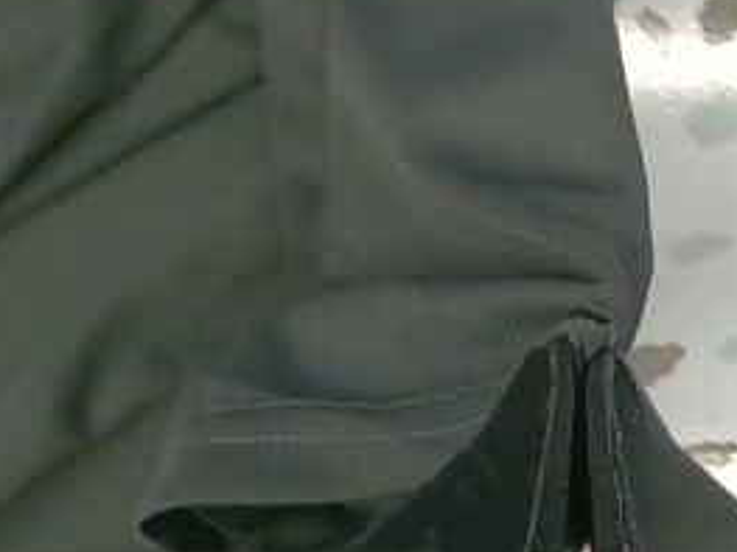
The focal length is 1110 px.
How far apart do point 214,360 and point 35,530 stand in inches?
2.73

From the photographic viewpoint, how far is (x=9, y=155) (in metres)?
0.29

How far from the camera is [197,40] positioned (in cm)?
29.6

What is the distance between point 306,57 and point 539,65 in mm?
71

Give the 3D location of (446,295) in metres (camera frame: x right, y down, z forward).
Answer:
(0.015, 0.004, 0.205)

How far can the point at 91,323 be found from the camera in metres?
0.30

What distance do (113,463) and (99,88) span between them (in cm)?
9.6

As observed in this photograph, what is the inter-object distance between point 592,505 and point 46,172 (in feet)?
0.77

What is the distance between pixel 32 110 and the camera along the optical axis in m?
0.29

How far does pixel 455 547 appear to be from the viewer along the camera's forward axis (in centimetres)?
8.3

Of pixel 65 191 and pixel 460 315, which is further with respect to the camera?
pixel 65 191

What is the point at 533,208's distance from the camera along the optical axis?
199 millimetres

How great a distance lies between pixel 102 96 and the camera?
0.29 m

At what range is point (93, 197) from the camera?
11.98 inches

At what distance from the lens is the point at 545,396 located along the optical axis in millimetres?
123

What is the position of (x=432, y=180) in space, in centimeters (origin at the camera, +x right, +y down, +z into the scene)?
(1.2, -1.8, 20.5)

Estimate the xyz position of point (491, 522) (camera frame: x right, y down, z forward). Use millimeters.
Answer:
(10, 20, 89)
